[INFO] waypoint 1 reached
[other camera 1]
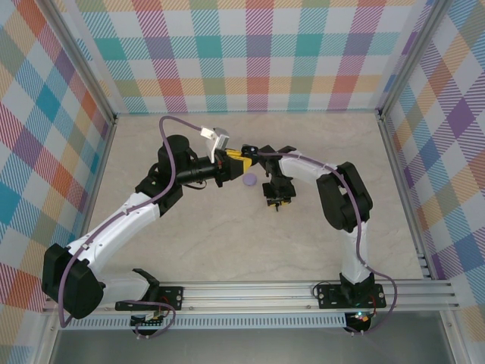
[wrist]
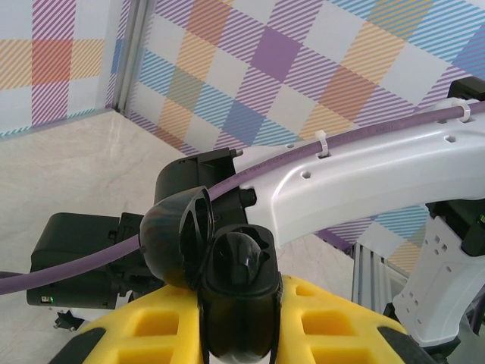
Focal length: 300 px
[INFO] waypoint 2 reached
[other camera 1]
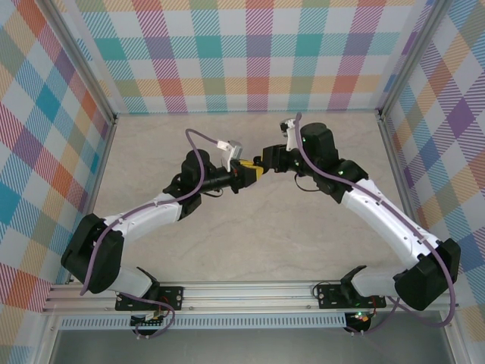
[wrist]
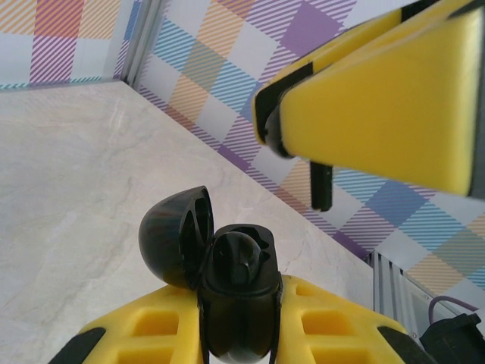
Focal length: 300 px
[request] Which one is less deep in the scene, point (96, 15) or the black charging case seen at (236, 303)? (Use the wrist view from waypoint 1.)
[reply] the black charging case seen at (236, 303)
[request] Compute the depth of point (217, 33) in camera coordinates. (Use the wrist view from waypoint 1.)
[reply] 676 millimetres
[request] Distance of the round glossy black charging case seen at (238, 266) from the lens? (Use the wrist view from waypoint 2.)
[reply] 70 millimetres
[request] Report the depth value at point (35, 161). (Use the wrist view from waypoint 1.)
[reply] 530 millimetres
